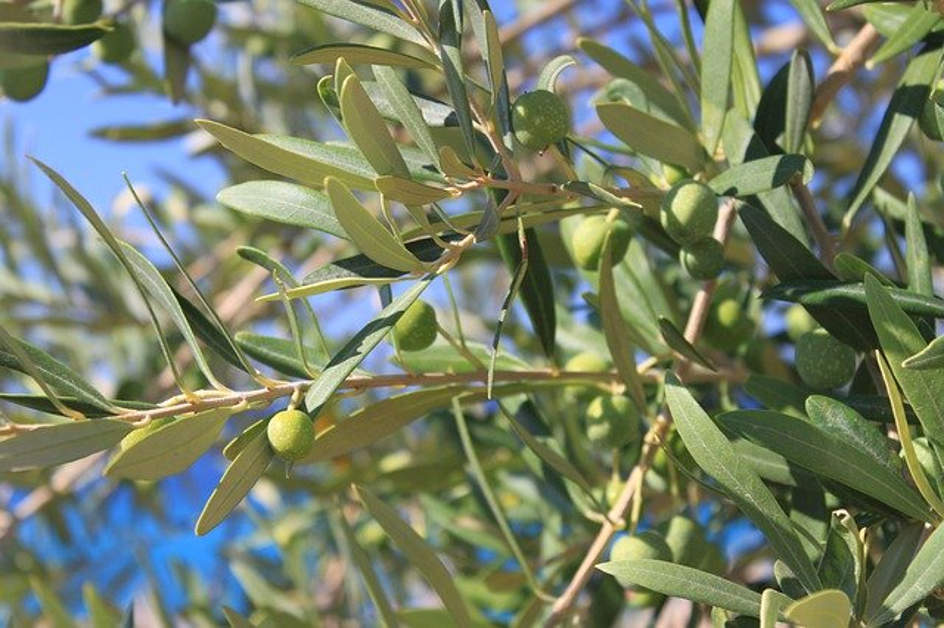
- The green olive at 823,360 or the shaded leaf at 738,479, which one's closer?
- the shaded leaf
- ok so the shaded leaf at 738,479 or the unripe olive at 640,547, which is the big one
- the shaded leaf
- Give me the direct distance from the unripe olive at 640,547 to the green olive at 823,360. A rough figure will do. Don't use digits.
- three inches
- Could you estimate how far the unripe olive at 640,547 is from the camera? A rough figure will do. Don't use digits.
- twenty inches
